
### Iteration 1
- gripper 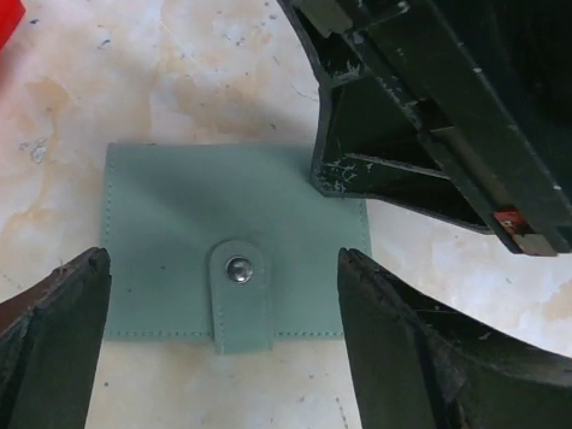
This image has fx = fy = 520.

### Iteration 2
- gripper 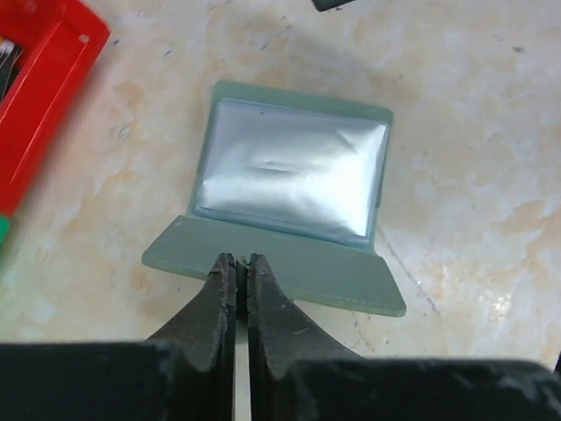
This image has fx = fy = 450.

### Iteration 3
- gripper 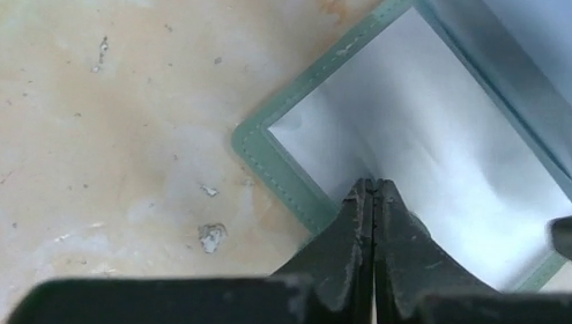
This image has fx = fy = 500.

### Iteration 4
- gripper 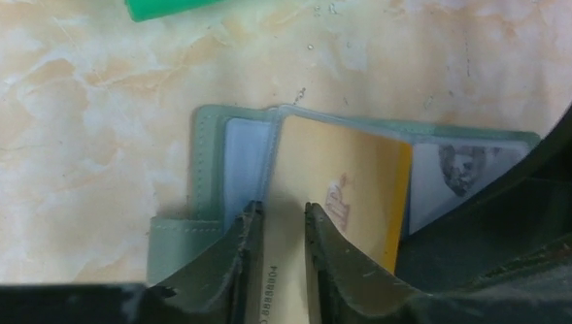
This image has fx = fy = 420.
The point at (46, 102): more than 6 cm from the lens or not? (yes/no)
Yes.

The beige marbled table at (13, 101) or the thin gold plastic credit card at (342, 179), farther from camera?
The thin gold plastic credit card.

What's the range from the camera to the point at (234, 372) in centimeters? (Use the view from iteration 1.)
20.3 cm.

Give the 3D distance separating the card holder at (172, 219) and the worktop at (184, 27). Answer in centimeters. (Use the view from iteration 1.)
9.2 cm.

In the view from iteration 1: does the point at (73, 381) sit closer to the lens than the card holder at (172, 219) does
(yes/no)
Yes.

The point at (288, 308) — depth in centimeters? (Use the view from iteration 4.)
15.6 cm.

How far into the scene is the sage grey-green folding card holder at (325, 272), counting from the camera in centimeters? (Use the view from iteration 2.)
19.3 cm.

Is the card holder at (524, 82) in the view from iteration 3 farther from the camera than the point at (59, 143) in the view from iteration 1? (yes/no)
No.

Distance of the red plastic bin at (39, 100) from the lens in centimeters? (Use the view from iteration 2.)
22.0 cm.

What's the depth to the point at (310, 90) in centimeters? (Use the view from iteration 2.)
27.0 cm.

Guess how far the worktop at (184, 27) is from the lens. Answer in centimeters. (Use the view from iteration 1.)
23.1 cm.

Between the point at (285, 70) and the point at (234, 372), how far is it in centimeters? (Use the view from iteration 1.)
13.2 cm.

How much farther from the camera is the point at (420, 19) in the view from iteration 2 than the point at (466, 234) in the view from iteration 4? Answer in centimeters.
12.5 cm.

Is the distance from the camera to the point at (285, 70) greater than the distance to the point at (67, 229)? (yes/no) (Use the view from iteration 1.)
Yes.

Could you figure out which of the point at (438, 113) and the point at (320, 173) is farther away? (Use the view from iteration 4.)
The point at (438, 113).

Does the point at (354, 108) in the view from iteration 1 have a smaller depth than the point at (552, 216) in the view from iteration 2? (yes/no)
Yes.

